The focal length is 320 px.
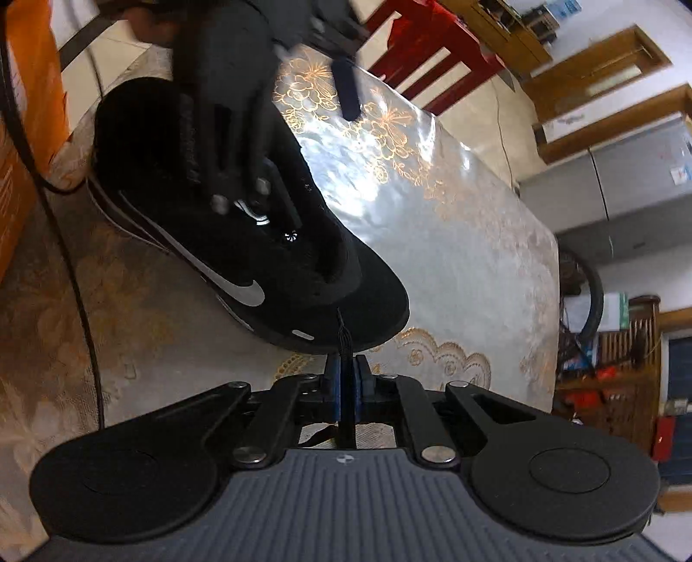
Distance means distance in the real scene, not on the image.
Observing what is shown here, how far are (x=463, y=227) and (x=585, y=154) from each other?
74.64 inches

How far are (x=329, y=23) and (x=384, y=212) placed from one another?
234 mm

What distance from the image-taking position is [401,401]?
81 mm

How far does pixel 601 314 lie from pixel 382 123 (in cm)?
133.4

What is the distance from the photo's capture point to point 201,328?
0.228 m

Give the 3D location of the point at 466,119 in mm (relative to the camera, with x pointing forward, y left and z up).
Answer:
(1945, -823, 1138)

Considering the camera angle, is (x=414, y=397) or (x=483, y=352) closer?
(x=414, y=397)

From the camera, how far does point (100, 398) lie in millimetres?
174

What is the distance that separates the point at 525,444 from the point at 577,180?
2.163 metres

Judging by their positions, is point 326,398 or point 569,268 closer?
point 326,398

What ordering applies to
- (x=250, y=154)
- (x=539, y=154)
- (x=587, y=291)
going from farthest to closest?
(x=539, y=154) → (x=587, y=291) → (x=250, y=154)

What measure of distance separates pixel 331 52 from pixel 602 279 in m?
2.319

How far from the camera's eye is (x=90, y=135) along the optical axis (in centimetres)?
19.1

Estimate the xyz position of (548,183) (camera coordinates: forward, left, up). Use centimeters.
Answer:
(177.2, -132.0, 65.5)

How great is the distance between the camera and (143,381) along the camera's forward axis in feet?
0.644

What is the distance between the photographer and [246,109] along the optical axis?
0.102 metres

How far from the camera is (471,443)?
0.066 metres

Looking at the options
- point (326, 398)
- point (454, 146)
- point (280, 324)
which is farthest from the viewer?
point (454, 146)

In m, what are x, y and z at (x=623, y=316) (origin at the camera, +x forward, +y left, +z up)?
(1.181, -1.373, -0.163)

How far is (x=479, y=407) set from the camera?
74mm

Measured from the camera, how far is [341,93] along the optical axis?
184mm

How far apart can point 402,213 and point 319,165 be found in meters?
0.109

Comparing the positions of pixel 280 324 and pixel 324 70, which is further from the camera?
pixel 324 70
